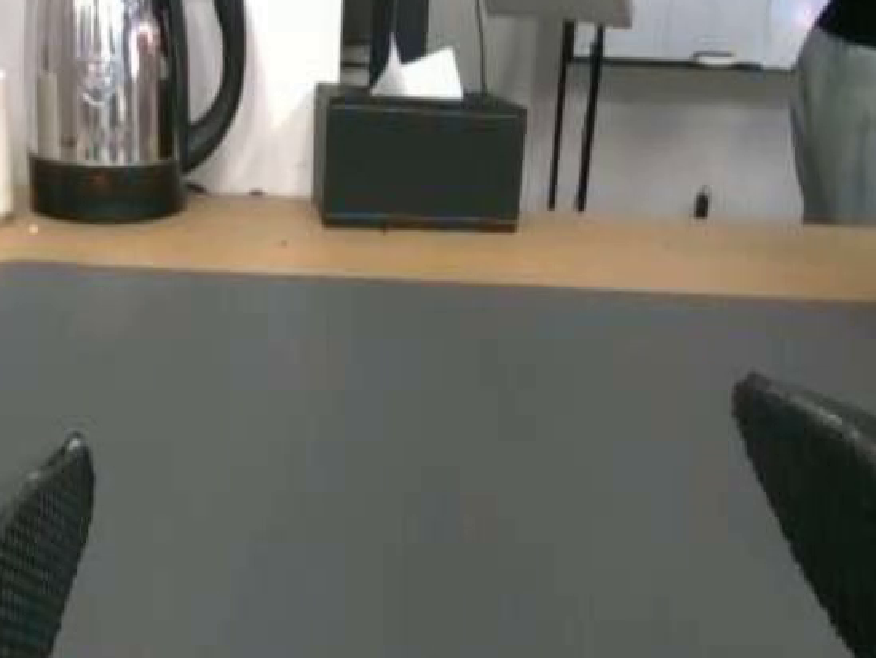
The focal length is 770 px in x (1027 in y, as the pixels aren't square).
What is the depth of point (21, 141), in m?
0.809
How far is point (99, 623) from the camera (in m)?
0.259
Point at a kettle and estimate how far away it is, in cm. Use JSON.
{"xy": [118, 141], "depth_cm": 69.9}
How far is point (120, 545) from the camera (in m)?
0.299
